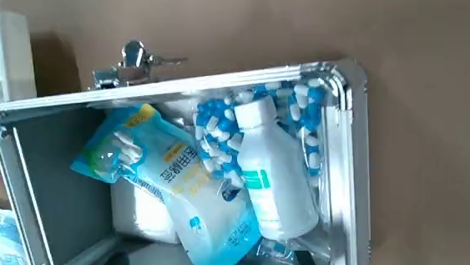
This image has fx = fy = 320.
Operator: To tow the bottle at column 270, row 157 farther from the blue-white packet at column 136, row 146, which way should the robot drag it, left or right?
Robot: right
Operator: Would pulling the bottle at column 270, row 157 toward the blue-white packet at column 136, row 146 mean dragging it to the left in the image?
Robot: yes
